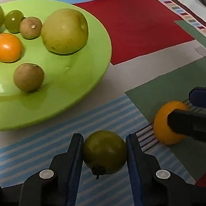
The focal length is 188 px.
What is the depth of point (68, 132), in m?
0.150
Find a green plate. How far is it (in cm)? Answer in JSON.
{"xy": [21, 110], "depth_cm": 13.9}
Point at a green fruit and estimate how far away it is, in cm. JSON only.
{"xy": [105, 152], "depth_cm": 10.3}
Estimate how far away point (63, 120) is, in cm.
15.6
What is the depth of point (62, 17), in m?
0.170
